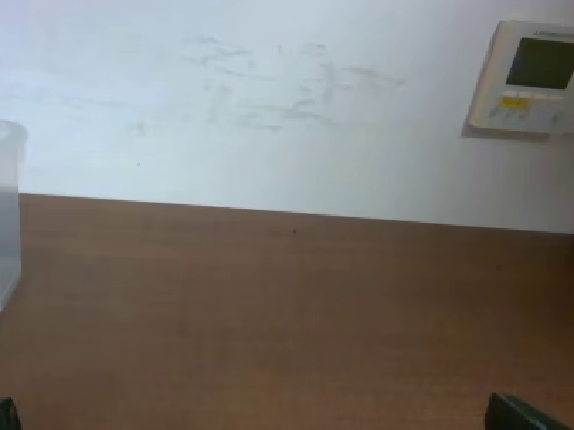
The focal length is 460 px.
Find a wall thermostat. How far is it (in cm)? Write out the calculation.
Pixel: (556, 90)
Edges: (553, 132), (564, 27)
Size in the image = sqrt((564 - 553)^2 + (132 - 27)^2) = 106 px
Real size ≈ 12.7 cm
Depth = focal length * real size / size in the image = 460 * 12.7 / 106 = 55.1 cm
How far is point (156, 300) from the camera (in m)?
0.423
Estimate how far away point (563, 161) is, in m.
0.632
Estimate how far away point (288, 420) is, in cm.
31.5
